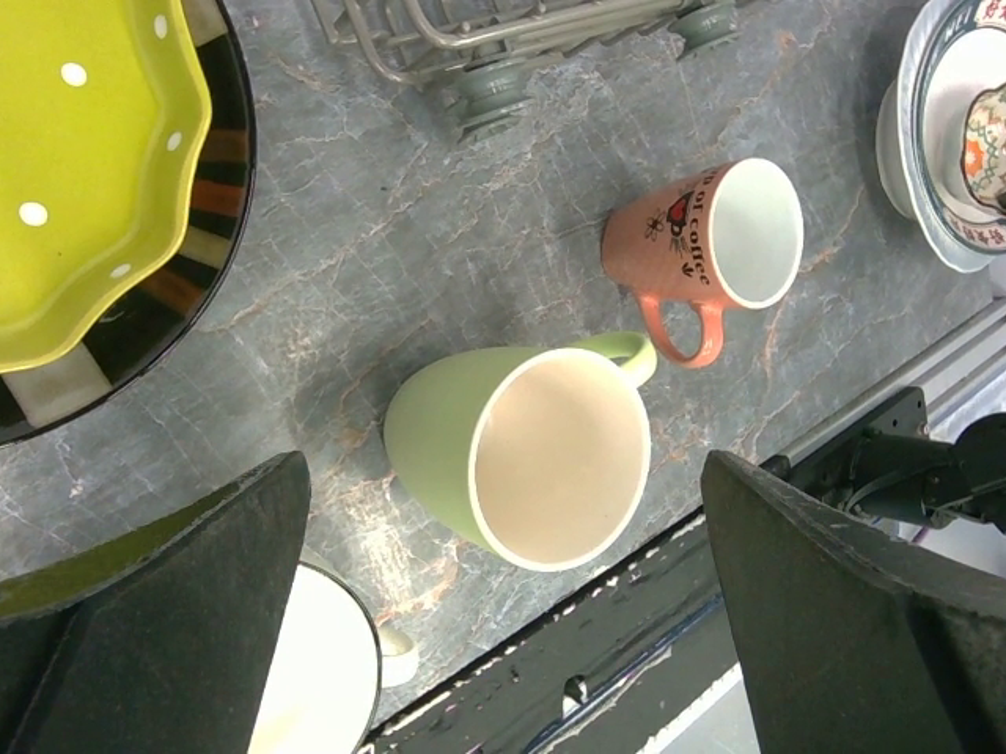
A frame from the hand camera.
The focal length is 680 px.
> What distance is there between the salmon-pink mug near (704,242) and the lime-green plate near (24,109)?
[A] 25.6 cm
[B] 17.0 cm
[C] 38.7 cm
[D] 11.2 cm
A
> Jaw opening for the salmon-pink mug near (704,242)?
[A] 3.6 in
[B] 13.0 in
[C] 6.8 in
A
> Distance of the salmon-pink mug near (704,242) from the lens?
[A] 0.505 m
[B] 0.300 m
B
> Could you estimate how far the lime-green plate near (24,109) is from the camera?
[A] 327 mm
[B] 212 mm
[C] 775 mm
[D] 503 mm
B
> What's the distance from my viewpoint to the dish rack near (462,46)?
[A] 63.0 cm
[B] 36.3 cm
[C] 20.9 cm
C
